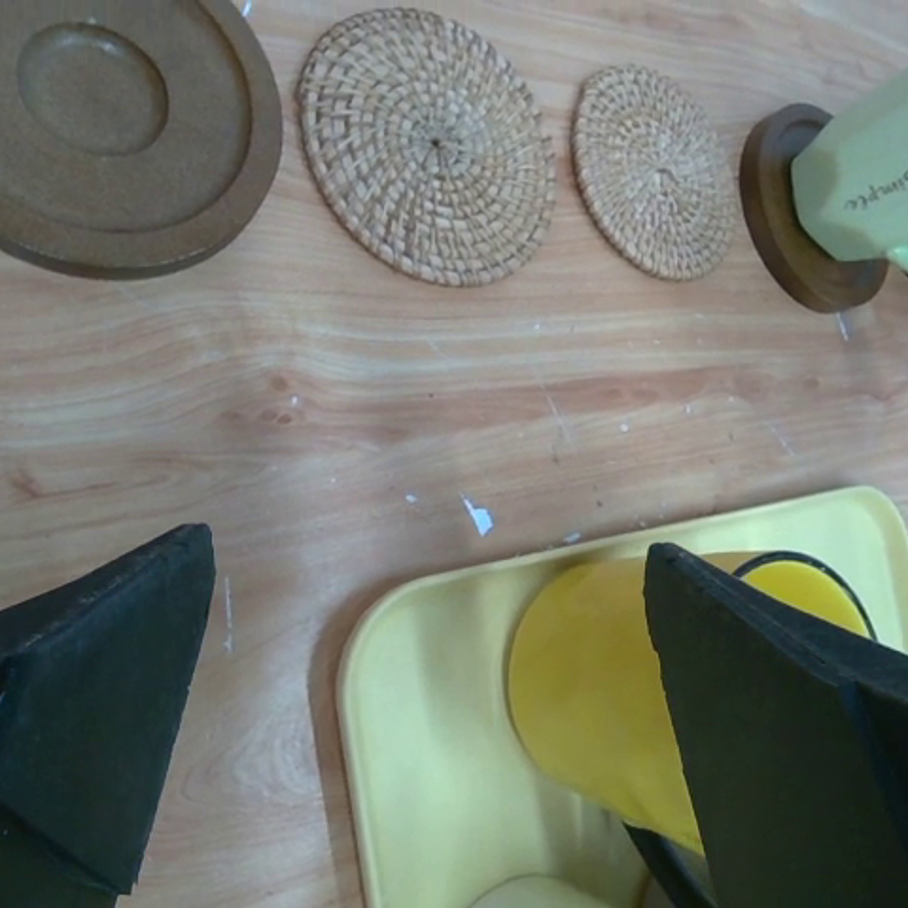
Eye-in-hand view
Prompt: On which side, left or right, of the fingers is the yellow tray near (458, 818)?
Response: Right.

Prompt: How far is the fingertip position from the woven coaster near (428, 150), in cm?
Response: Roughly 17.7 centimetres.

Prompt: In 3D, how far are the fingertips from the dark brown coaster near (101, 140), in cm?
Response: Roughly 15.9 centimetres.

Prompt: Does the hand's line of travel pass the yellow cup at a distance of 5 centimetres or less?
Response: No.

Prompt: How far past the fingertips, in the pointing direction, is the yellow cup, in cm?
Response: Roughly 1.3 centimetres.

